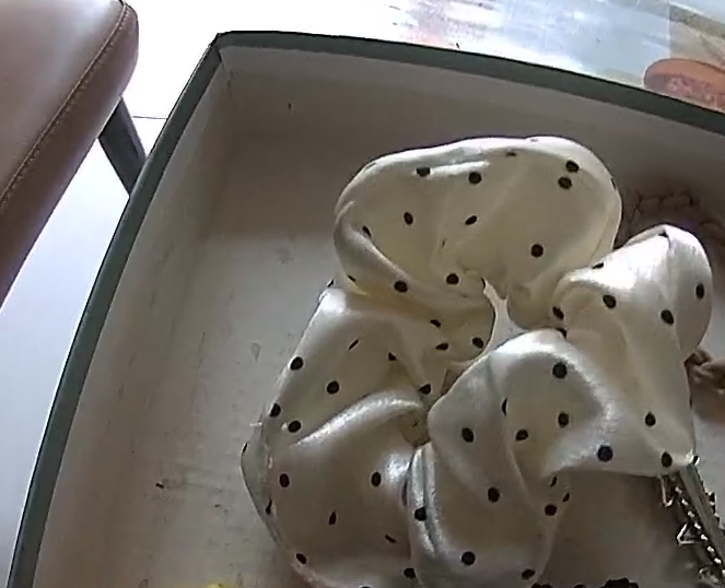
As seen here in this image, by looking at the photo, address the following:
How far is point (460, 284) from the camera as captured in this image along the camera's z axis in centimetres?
12.2

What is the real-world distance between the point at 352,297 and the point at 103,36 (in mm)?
396

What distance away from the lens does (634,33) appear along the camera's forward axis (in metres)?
0.224

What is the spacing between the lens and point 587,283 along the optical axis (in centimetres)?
10.7

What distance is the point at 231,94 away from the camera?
0.556 feet

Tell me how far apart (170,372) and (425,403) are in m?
0.064

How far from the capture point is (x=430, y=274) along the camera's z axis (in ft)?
0.404

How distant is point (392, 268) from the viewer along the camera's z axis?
0.124m

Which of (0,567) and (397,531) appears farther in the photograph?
(0,567)

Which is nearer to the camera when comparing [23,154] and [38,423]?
[23,154]

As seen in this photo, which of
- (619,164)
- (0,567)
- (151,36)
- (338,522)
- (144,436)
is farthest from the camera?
(151,36)

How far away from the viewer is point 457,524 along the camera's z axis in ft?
0.350

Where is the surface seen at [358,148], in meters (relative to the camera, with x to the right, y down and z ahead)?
(-0.001, -0.039, 0.178)

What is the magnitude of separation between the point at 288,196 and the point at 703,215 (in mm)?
112

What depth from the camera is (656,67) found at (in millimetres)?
215

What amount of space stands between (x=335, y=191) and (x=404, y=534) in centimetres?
9.3

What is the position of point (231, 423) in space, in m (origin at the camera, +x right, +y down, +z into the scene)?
(-0.029, 0.028, 0.145)

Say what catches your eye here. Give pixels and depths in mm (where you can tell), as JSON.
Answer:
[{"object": "white polka-dot scrunchie", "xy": [471, 362]}, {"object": "silver star clip", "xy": [706, 542], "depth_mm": 125}, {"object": "open box", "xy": [176, 154], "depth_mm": 151}]
